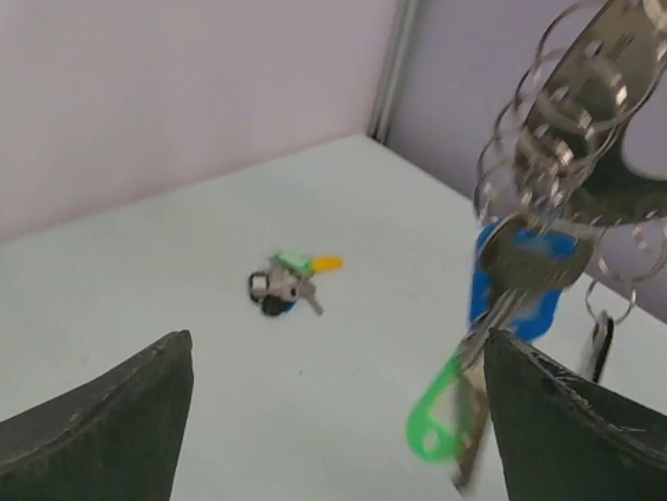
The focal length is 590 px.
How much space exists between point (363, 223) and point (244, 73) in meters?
0.246

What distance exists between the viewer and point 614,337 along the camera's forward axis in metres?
0.695

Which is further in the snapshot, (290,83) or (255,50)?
(290,83)

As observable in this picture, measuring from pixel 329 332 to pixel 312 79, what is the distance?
1.336ft

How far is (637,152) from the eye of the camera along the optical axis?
2.477ft

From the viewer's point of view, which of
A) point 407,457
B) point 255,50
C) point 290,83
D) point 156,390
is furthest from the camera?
point 290,83

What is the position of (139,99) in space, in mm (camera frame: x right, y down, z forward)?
(-218, -169, 676)

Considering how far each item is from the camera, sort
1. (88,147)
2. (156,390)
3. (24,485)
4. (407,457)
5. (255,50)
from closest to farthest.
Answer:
(24,485), (156,390), (407,457), (88,147), (255,50)

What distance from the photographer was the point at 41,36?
1.857 feet

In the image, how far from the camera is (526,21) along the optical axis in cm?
80.3

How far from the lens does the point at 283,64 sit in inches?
31.55

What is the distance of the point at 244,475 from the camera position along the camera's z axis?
47.6cm

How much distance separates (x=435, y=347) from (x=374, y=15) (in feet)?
1.696

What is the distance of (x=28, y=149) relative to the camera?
0.614 m

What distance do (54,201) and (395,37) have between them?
560 mm

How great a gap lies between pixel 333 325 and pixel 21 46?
0.402 metres

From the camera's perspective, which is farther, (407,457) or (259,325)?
(259,325)

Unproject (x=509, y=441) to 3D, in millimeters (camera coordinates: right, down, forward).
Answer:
(38, 41, 126)

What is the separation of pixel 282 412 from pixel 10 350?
25.1 cm

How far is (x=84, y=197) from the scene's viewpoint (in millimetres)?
691

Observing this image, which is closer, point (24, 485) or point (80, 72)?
point (24, 485)

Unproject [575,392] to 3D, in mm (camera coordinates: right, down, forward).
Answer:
(42, 25, 100)

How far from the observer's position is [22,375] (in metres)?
0.513
